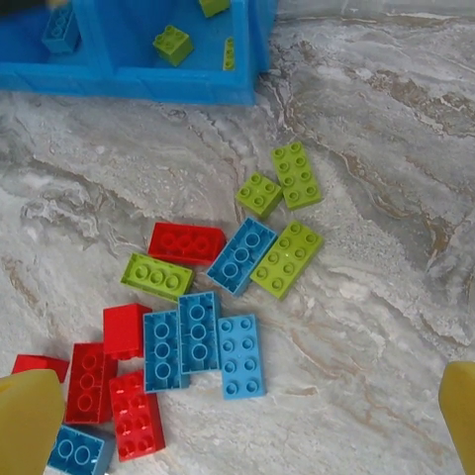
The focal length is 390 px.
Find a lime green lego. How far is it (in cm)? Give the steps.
Location: (297, 246)
Endpoints: (265, 288), (309, 228)
Apparent span = √((309 - 265)² + (288 - 228)²) = 74 px
Real span ≈ 6.3 cm
Depth = focal length · real span / apparent span = 390 · 6.3 / 74 = 33.2 cm
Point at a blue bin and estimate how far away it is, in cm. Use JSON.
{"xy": [108, 58], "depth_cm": 37.1}
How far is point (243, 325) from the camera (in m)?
0.313
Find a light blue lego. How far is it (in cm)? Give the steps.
Location: (239, 350)
Endpoints: (234, 317), (245, 398)
Apparent span = √((245 - 234)² + (398 - 317)²) = 82 px
Real span ≈ 6.2 cm
Depth = focal length · real span / apparent span = 390 · 6.2 / 82 = 29.5 cm
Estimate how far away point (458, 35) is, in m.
0.387
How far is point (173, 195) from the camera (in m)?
0.390
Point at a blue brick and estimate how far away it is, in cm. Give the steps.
Location: (231, 271)
Endpoints: (221, 286), (264, 226)
Apparent span = √((264 - 221)² + (286 - 226)²) = 74 px
Real span ≈ 6.5 cm
Depth = focal length · real span / apparent span = 390 · 6.5 / 74 = 34.3 cm
